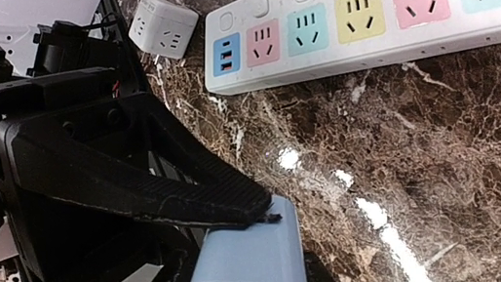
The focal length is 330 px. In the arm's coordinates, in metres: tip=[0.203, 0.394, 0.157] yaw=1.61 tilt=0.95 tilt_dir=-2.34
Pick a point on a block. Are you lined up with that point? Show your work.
Block: pixel (248, 275)
Spot straight below the gripper: (399, 202)
Gap right in the picture: about 0.021 m (measured in the arm's xy plane; from this camera angle, the point appears left of the landing spot)
Gap up in the picture: about 0.007 m (measured in the arm's xy plane; from this camera angle, the point appears below the landing spot)
Picture right, in the arm's axes = (cos(yaw), sin(yaw)) = (cos(1.61), sin(1.61)) = (-0.039, 0.999)
Picture up, in the arm's axes = (-sin(yaw), cos(yaw)) = (-0.999, -0.039)
Move = gap right * picture right + gap up * picture up = 0.021 * (-0.039, 0.999) + 0.007 * (-0.999, -0.039) = (-0.008, 0.021) m
Goal = tip + move = (0.203, 0.394) + (-0.008, 0.021) = (0.195, 0.415) m
Length of the move = sqrt((-0.008)^2 + 0.021^2) = 0.022 m
Lined up (within 0.02 m)? 0.022 >= 0.02, so no
